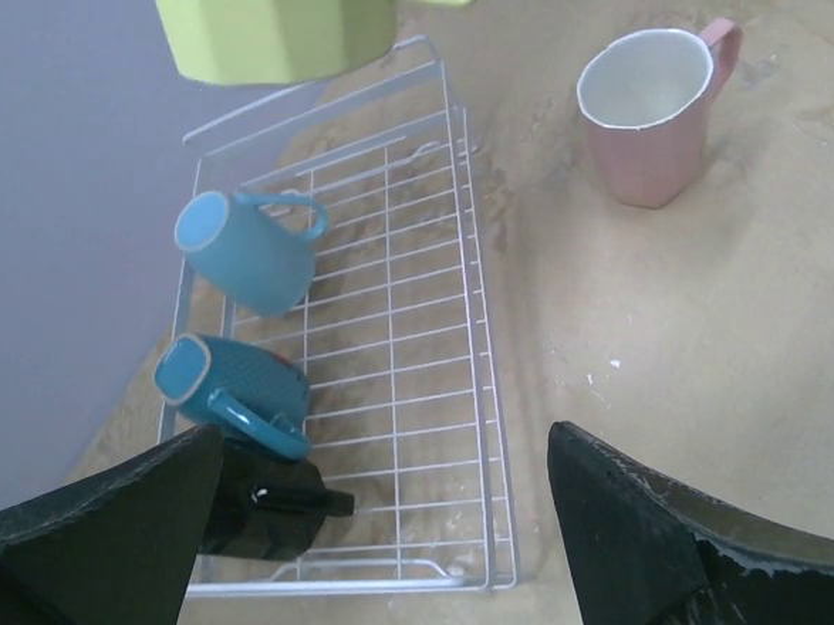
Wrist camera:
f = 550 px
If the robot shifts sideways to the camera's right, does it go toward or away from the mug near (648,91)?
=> Toward.
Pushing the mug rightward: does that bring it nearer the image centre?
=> No.
